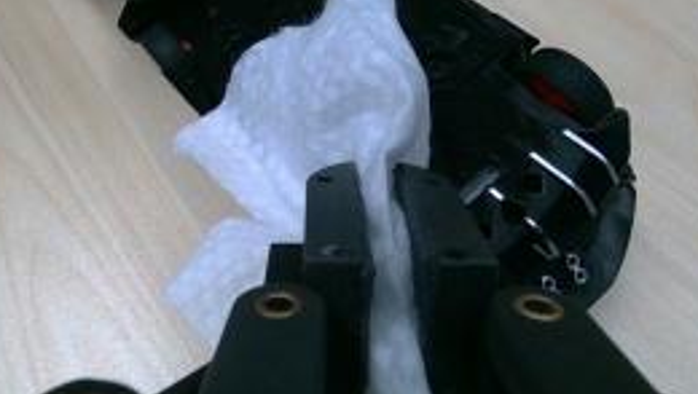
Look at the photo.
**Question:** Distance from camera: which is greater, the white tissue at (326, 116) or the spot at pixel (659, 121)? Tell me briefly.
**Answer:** The spot at pixel (659, 121).

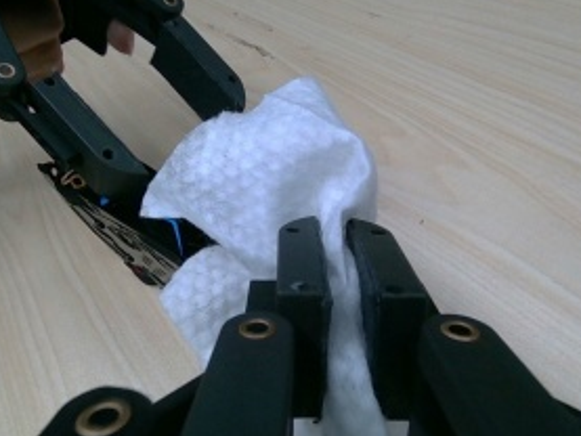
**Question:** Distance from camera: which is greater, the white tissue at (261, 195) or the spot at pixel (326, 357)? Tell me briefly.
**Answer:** The white tissue at (261, 195).

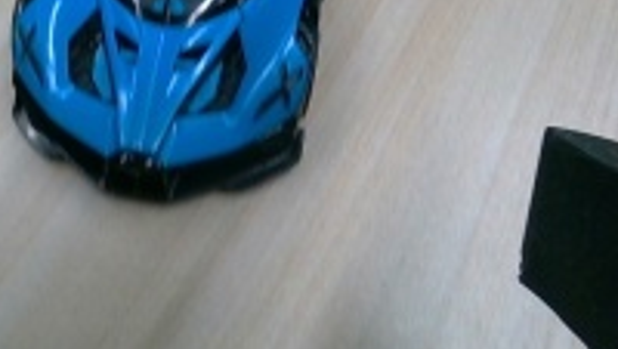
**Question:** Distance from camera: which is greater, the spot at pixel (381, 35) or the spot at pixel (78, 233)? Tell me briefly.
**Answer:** The spot at pixel (381, 35).

